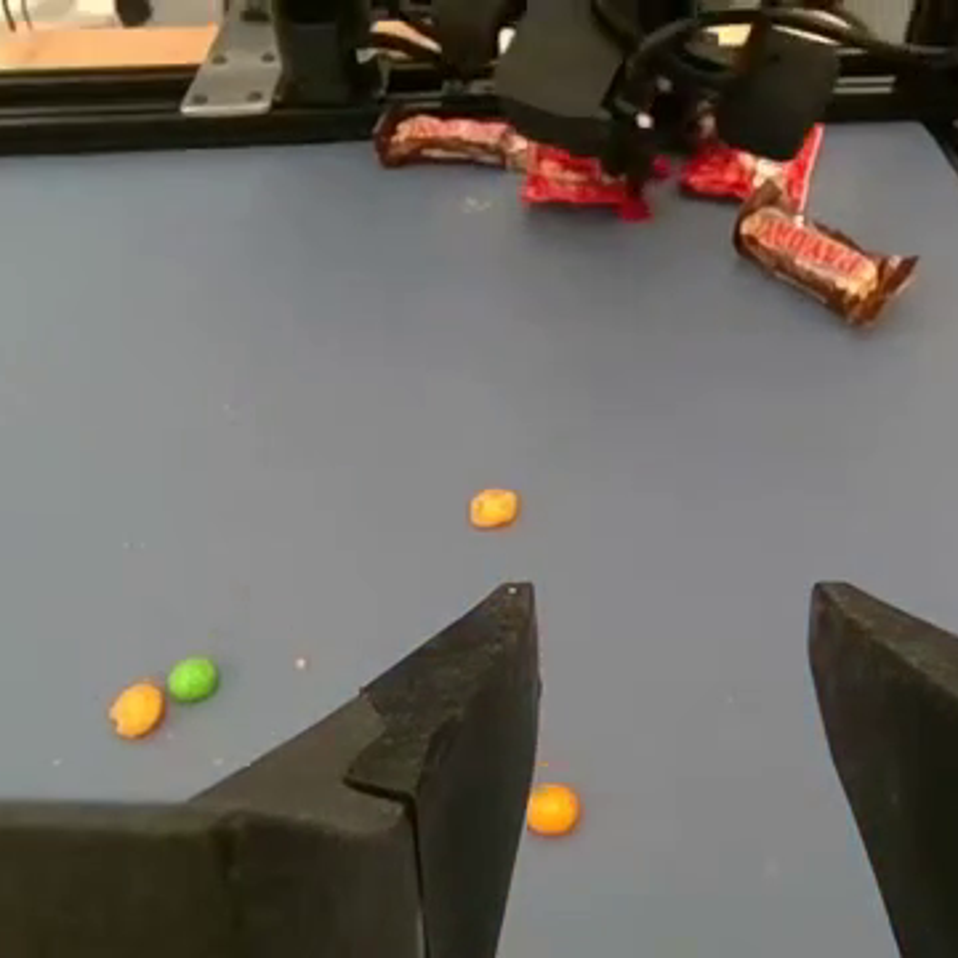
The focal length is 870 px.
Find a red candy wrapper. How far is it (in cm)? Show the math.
Pixel: (725, 174)
Opposite edges: (685, 166), (812, 166)
Size in pixels = 812 − 685 = 127 px
Physical size ≈ 7.3 cm
Depth = focal length × physical size / size in pixels = 870 × 7.3 / 127 = 50.0 cm
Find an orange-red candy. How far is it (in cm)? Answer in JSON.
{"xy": [552, 807], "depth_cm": 24.9}
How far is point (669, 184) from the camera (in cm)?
47.7
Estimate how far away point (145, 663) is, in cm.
28.3
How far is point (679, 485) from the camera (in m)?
0.334
